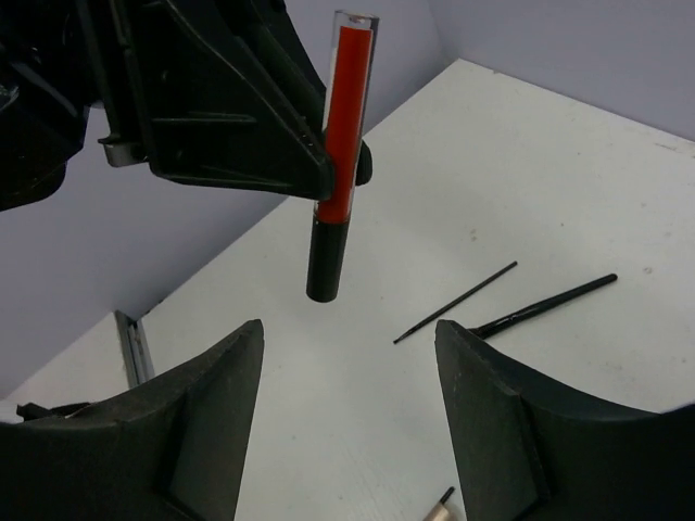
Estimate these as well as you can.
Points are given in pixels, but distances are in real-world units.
What's the as-the-crow-flies distance from pixel (293, 210) to pixel (156, 453)?

Approximately 63.4 centimeters

What's the distance to pixel (320, 218) from the camera position?

Approximately 14.9 centimeters

Depth estimate for pixel (93, 266), please.

Approximately 66.8 centimeters

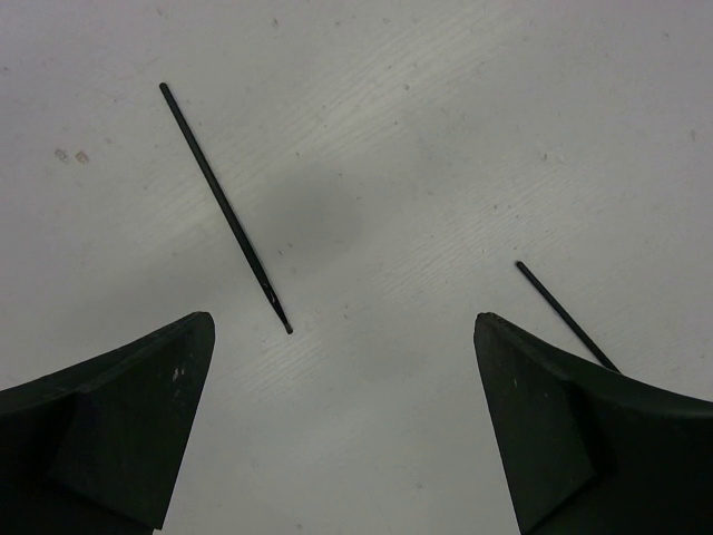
What's the as-the-crow-flies distance from pixel (351, 352) to pixel (403, 305)?

Approximately 4.6 centimeters

What's the distance to pixel (403, 305) from the camera position?

Approximately 28.5 centimeters

Depth estimate for pixel (28, 482), please.

Approximately 6.8 centimeters

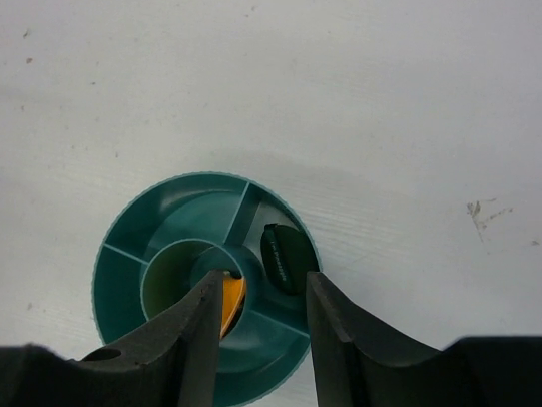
What's the as-the-crow-flies distance from pixel (364, 69) to pixel (21, 258)?

Approximately 35.1 centimeters

What's the distance to pixel (142, 216) from the camera position?

Approximately 28.0 centimeters

Depth estimate for pixel (434, 72), please.

Approximately 34.2 centimeters

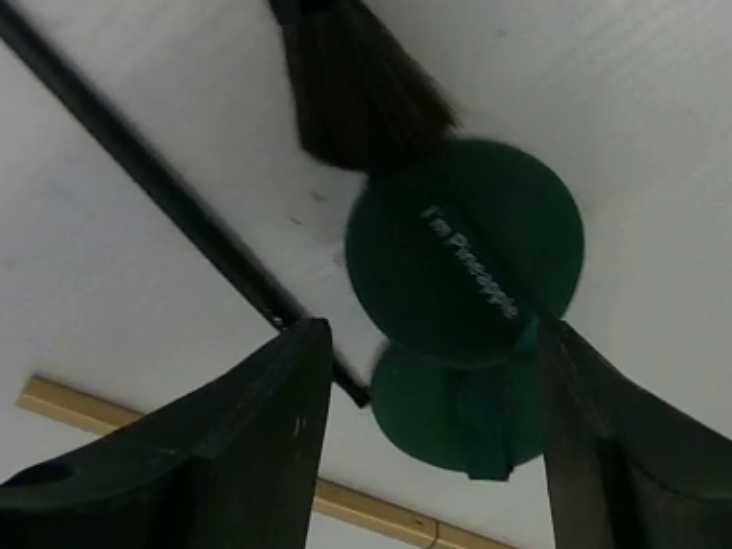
What's the as-the-crow-flies distance from pixel (206, 33) to pixel (319, 344)?

Approximately 6.1 centimeters

What's the distance to pixel (629, 139) from the camera position?

Approximately 14.8 centimeters

Depth estimate for pixel (20, 39), please.

Approximately 14.4 centimeters

